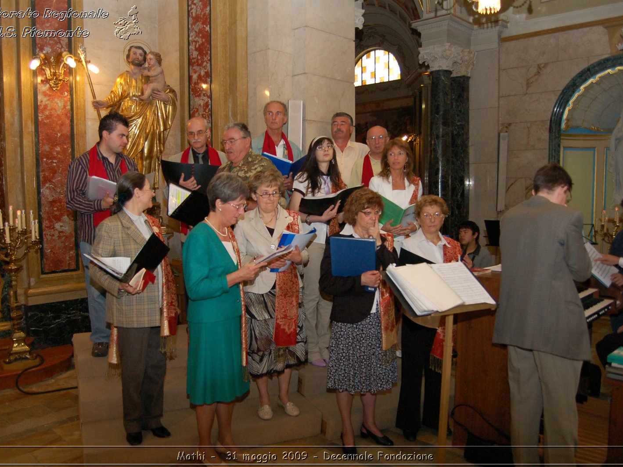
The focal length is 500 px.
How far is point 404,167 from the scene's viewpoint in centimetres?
405

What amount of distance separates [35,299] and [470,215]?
7550 mm

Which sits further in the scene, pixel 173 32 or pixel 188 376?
pixel 173 32

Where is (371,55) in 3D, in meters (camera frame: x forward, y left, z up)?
(14.70, -1.76, 5.20)

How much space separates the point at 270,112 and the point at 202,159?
78 cm

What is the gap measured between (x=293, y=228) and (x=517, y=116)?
734 cm

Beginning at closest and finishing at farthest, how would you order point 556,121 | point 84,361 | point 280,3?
point 84,361
point 280,3
point 556,121

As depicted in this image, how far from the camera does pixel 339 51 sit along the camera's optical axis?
547cm

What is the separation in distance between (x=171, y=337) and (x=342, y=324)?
1101 millimetres

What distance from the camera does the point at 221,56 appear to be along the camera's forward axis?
5524mm

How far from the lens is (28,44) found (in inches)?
216

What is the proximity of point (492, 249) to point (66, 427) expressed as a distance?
7.51 metres

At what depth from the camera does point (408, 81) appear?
1233cm

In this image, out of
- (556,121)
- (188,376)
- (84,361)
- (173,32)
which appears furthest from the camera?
(556,121)

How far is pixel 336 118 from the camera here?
4.58 m

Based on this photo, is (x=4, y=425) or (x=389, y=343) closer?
(x=389, y=343)

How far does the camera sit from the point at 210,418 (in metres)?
2.87

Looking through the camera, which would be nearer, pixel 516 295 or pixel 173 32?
pixel 516 295

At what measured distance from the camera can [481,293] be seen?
2626 millimetres

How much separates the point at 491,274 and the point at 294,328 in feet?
4.46

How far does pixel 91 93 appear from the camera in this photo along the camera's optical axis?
6097mm

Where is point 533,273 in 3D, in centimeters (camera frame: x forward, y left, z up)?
(279, -123, -22)

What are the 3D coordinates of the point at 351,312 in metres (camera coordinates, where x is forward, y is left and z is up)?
(3.15, -0.25, -0.50)
